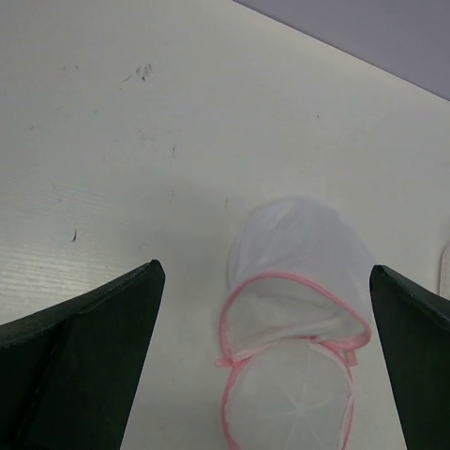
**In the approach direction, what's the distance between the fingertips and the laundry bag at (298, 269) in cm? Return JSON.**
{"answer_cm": 15.2}

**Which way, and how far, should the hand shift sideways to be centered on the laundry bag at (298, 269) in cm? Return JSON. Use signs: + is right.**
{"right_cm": 2.6}

